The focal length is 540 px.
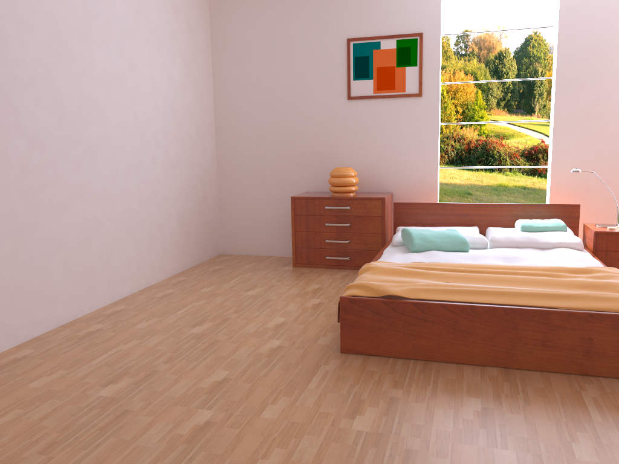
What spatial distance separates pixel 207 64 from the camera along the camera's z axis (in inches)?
195

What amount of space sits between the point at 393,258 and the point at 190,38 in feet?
8.88

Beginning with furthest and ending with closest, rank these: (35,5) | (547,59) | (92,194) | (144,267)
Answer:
(547,59), (144,267), (92,194), (35,5)

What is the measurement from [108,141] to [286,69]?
1882mm

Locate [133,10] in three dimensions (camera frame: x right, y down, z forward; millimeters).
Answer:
(-1265, -1596, 3863)

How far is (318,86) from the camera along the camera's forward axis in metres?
4.79

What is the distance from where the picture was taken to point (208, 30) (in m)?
4.95

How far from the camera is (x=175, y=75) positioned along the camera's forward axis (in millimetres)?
4421

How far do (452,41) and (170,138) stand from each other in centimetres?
373

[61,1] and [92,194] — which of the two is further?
[92,194]

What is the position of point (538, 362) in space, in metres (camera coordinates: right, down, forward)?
(1.05, 0.60, 2.46)

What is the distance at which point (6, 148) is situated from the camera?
112 inches

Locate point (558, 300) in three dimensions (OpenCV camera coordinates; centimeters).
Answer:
(116, 32, 249)

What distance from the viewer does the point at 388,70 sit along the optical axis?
4589mm

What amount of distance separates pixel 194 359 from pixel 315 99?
2868 mm

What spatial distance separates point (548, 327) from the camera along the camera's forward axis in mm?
2424

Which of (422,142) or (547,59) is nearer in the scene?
(422,142)

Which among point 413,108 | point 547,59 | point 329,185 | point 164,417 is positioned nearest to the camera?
point 164,417

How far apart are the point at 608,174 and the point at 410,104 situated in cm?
166

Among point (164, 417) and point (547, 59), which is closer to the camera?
point (164, 417)

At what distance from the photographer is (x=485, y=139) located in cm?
641

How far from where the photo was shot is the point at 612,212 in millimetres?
4275

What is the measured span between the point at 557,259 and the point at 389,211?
1.53 meters
